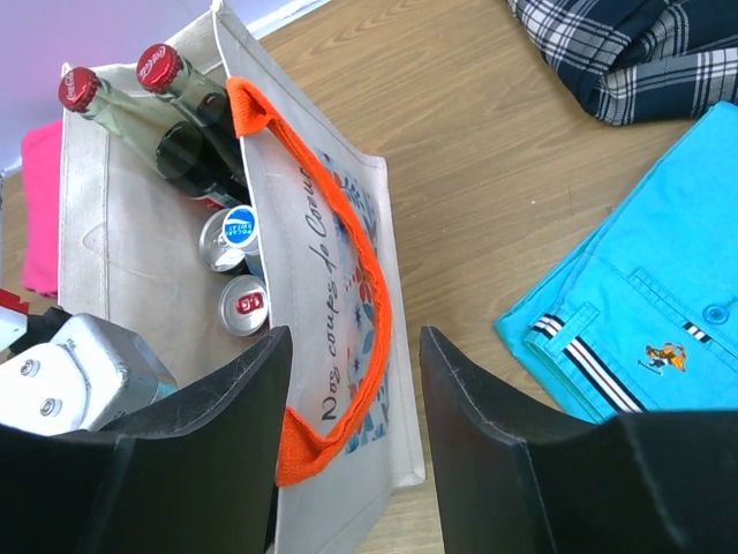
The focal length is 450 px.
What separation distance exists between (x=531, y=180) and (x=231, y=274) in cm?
29.8

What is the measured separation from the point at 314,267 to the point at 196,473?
193 mm

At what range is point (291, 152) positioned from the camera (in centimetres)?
27.7

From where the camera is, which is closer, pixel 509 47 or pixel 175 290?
pixel 175 290

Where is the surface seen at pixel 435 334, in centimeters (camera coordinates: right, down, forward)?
(1.9, 1.6, 13.6)

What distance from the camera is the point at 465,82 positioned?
492mm

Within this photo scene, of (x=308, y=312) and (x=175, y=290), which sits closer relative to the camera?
(x=308, y=312)

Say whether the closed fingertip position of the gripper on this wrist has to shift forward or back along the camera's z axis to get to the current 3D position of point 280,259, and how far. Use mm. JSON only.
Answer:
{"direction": "forward", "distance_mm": 85}

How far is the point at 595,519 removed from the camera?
41 millimetres

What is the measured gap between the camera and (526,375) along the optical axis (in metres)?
0.41

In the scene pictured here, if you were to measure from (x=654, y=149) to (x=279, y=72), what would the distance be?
0.34 metres

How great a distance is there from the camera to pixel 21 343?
0.483 ft

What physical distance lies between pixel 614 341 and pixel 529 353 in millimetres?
69

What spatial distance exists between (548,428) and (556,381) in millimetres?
354

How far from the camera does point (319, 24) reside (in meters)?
0.58

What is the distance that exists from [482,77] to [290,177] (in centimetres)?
31.7

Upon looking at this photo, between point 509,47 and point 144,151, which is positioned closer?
point 144,151

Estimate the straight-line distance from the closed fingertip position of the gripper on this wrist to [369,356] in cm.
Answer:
16.2

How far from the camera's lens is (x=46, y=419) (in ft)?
0.42

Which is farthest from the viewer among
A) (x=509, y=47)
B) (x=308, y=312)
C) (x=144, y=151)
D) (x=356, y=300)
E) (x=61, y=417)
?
(x=509, y=47)

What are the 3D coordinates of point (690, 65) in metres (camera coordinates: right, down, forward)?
(0.271, -0.183, 0.382)

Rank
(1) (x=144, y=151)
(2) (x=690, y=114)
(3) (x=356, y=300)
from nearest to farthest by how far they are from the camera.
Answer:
(3) (x=356, y=300) < (1) (x=144, y=151) < (2) (x=690, y=114)

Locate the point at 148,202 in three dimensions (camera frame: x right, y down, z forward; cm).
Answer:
(-17.4, -5.9, 34.9)

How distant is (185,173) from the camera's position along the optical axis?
0.35m

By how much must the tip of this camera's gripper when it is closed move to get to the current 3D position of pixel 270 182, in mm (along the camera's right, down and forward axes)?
(-50, -72, 99)

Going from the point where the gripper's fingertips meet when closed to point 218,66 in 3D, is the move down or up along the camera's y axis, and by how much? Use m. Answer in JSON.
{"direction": "up", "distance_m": 0.158}

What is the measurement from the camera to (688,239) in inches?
14.26
